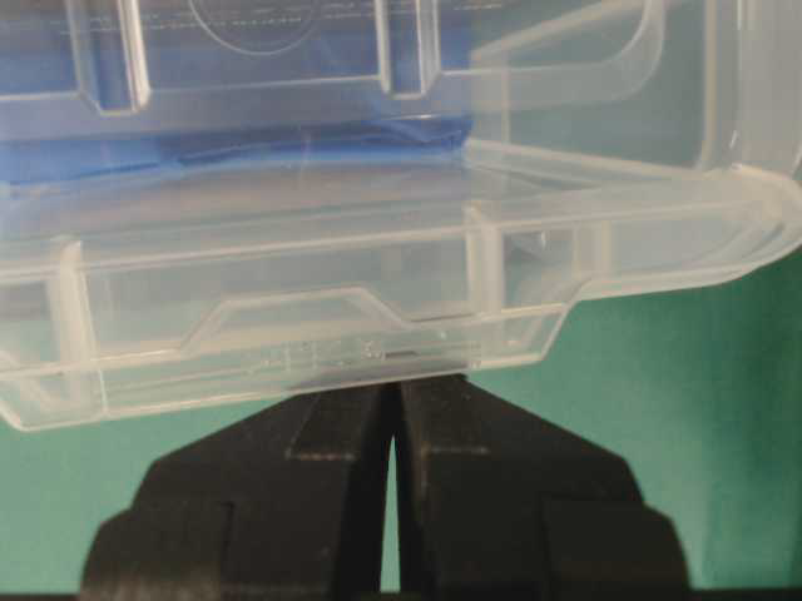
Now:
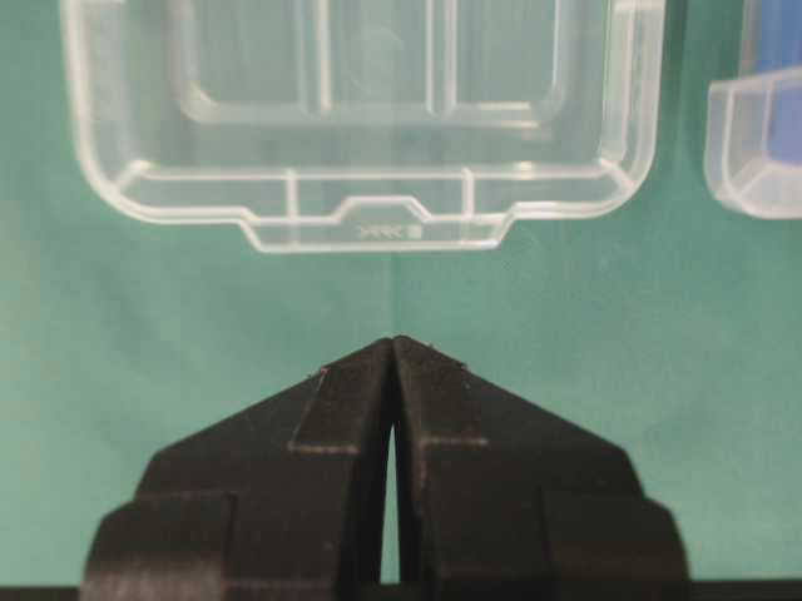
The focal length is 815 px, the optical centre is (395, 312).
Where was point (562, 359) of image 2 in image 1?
out of view
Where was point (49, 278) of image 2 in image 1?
out of view
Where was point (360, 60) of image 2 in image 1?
out of view
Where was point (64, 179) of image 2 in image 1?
out of view
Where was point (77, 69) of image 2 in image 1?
out of view
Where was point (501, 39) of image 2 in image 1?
out of view
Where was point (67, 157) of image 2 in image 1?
out of view
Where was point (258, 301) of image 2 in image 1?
out of view
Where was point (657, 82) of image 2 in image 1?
out of view
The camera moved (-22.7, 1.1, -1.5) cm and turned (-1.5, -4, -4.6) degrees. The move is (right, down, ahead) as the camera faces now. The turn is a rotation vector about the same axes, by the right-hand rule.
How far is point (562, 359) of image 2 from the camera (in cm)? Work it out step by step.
Match in image 1: out of view, so can't triangulate
Estimated depth ≈ 30.2 cm
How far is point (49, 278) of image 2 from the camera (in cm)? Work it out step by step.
Match in image 1: out of view, so can't triangulate
Estimated depth ≈ 27.7 cm
